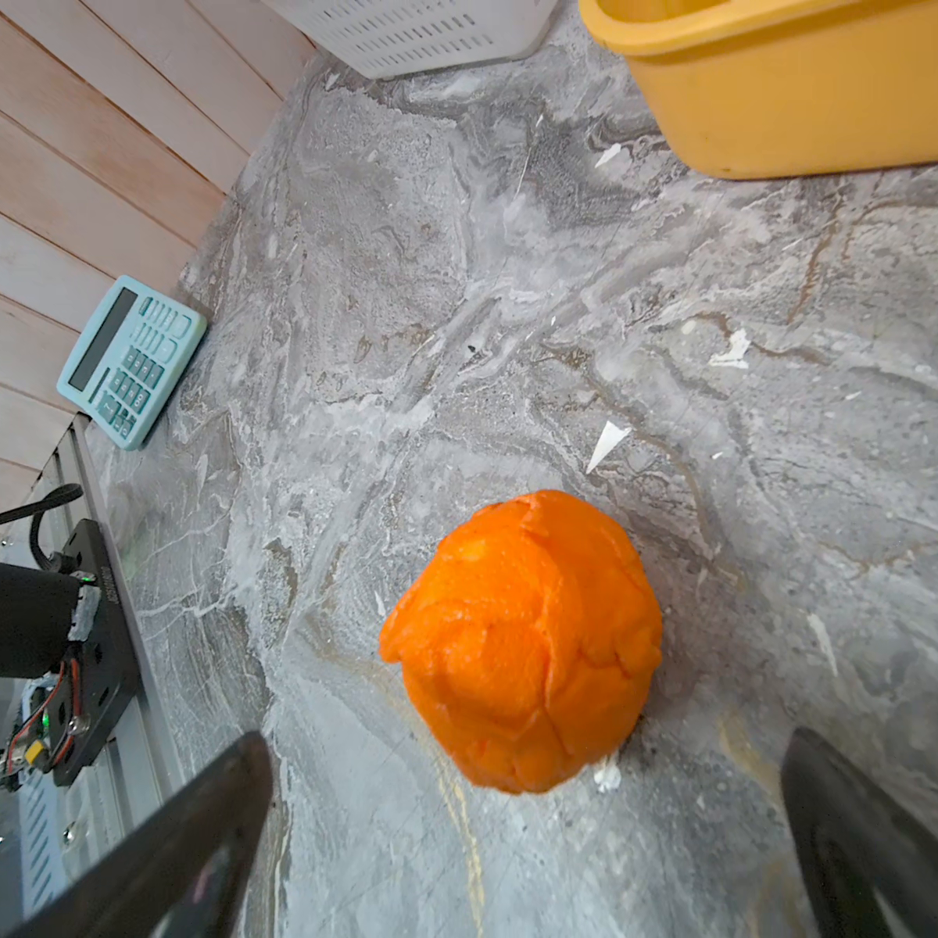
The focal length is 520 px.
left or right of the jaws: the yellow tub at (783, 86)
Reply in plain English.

Right, I think.

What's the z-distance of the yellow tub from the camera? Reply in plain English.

The yellow tub sits about 13.8cm away.

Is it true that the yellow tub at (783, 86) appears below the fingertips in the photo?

No.

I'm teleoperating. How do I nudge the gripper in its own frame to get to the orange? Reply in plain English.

0.3cm left, 1.3cm up and 1.7cm forward, gripper frame.

